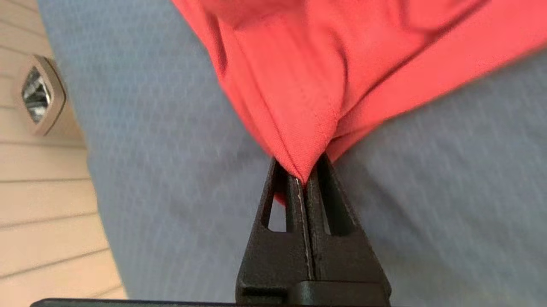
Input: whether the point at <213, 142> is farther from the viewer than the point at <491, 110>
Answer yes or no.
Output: Yes.
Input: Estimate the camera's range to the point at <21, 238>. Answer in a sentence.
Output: It's about 70.4 cm away.
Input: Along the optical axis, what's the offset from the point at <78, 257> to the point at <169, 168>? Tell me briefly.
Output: -63.7 cm.
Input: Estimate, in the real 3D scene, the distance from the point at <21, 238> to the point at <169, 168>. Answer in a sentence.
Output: It comes to 82.8 cm.
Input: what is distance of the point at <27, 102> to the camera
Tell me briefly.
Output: Maybe 75.9 cm.
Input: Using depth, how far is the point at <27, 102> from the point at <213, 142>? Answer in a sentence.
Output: I get 90.6 cm.
